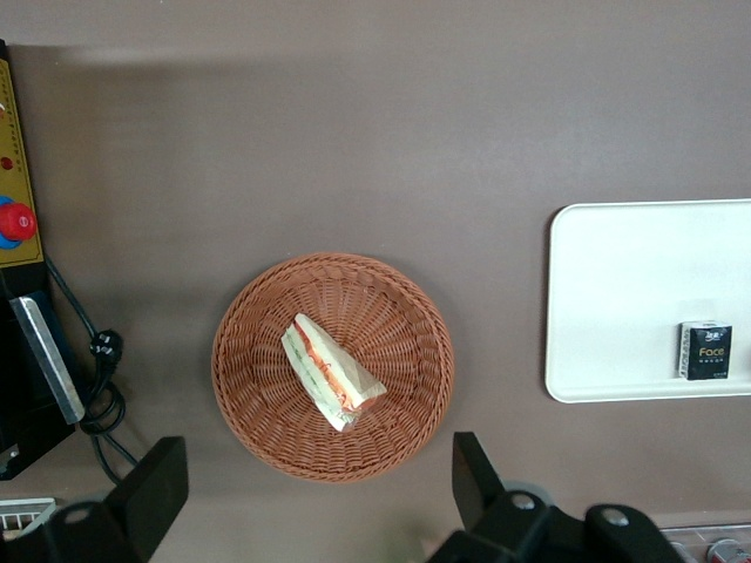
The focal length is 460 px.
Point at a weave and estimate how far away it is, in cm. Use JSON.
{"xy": [399, 304], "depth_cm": 57.3}
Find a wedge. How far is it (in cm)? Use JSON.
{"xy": [331, 372], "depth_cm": 51.3}
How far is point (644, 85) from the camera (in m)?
0.554
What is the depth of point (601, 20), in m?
0.541
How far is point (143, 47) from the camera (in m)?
0.535
